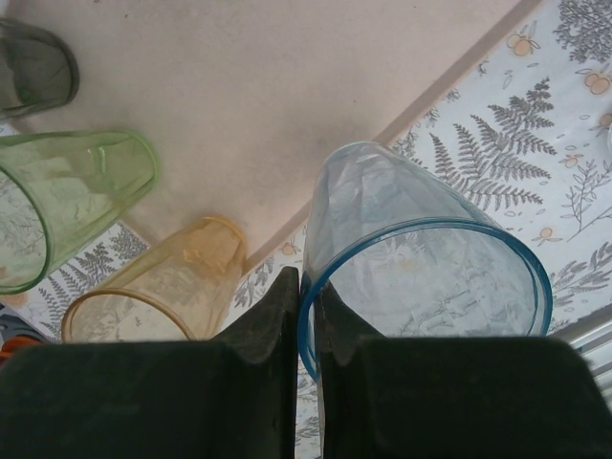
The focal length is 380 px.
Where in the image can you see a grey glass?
(33, 73)

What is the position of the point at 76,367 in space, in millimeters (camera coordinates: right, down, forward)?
(-20, 12, 33)

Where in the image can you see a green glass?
(68, 206)

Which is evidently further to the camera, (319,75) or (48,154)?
(319,75)

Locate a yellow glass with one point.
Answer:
[163,286]

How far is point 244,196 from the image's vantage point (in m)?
0.315

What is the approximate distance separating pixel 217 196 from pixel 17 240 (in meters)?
0.141

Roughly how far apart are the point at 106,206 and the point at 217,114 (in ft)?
0.361

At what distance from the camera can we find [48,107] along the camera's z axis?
0.918 ft

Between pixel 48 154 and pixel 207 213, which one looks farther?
pixel 207 213

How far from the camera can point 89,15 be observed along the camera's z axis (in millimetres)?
276

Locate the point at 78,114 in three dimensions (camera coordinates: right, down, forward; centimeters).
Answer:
(-18.5, -9.6, 30.6)

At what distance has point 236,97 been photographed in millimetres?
285

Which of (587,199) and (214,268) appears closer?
(214,268)

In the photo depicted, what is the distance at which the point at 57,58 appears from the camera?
0.885 feet

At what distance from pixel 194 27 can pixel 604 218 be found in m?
0.341

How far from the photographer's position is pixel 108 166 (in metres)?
0.245

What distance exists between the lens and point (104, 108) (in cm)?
30.2

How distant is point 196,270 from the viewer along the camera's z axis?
9.52 inches

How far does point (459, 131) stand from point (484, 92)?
0.030 m
